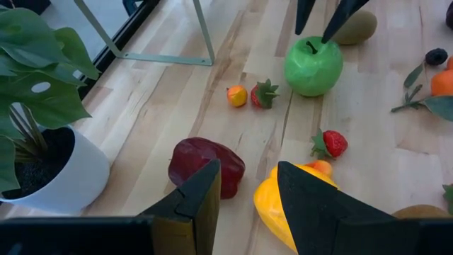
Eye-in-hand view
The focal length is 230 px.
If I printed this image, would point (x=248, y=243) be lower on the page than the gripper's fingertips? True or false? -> true
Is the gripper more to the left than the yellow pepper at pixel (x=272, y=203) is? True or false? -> true
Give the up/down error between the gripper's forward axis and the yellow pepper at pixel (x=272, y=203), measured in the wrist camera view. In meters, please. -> 0.075 metres down
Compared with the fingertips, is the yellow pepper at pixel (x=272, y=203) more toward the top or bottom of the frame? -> bottom
